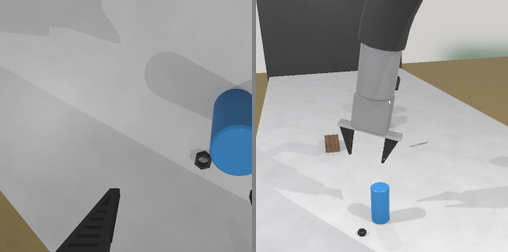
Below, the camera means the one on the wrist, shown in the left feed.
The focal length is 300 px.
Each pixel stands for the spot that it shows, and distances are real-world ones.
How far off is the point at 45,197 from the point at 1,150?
0.062 m

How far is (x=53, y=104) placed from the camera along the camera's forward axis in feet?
0.886

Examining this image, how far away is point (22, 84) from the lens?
27.1 cm

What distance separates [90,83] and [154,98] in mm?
54

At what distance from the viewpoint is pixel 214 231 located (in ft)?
0.911

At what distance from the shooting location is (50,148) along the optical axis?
291mm

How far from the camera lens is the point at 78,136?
27.6 centimetres

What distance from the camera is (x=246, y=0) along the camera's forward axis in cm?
19.2

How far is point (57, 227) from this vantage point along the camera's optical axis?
0.333 metres

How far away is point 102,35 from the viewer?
0.761 ft

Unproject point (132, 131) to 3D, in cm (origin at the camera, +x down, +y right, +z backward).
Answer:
(0.5, 0.5, -25.9)

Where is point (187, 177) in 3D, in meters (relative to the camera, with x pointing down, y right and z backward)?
(0.045, 0.054, -0.261)

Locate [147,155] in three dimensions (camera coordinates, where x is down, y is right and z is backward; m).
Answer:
(0.026, 0.019, -0.264)

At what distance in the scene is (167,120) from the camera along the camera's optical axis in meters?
0.245
